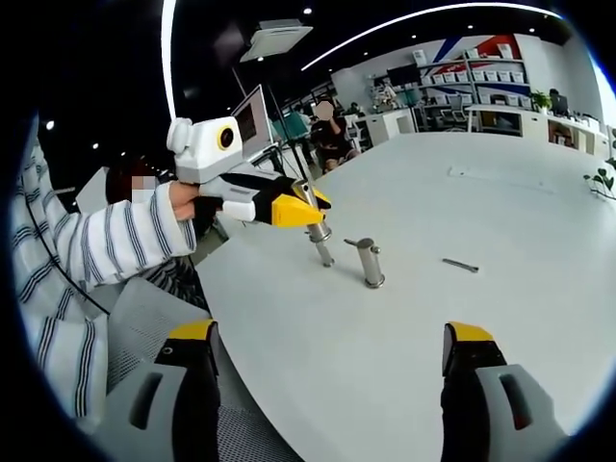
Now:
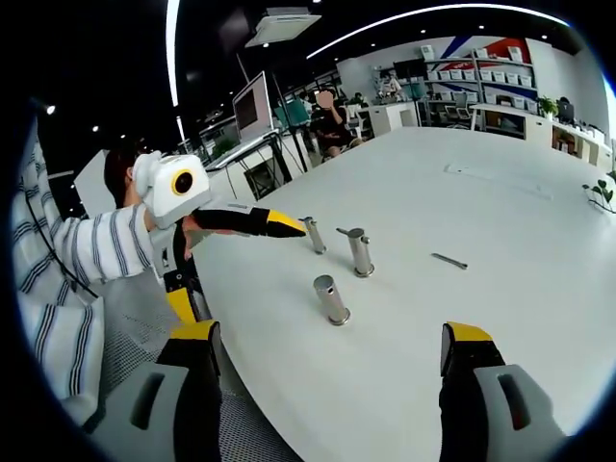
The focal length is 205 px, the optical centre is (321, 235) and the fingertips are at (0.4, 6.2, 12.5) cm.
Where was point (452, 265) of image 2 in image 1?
[462, 269]
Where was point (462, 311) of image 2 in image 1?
[474, 314]
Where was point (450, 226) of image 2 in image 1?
[457, 230]
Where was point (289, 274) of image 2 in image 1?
[297, 285]
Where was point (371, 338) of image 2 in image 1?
[382, 346]
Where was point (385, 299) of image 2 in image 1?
[396, 307]
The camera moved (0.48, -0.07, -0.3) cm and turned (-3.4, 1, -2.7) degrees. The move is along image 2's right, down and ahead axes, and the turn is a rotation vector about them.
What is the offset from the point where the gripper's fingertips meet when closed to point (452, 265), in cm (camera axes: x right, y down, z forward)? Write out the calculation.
In image 1: (462, 269)
Lens distortion: too large to triangulate
Depth by eye ≈ 22.0 cm
Right of the camera ≈ 16.6 cm
Down from the camera ≈ 3.8 cm
From the fingertips = (right, down, depth) − fingertips = (16.6, 3.8, 22.0) − (0.4, 6.2, 12.5) = (16.2, -2.4, 9.5) cm
Between the fingers? no
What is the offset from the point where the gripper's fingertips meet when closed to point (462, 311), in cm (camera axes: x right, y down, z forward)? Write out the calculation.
In image 1: (474, 314)
Lens distortion: too large to triangulate
Depth by eye ≈ 16.8 cm
Right of the camera ≈ 14.9 cm
Down from the camera ≈ 8.0 cm
From the fingertips = (right, down, depth) − fingertips = (14.9, 8.0, 16.8) − (0.4, 6.2, 12.5) = (14.5, 1.8, 4.3) cm
Between the fingers? no
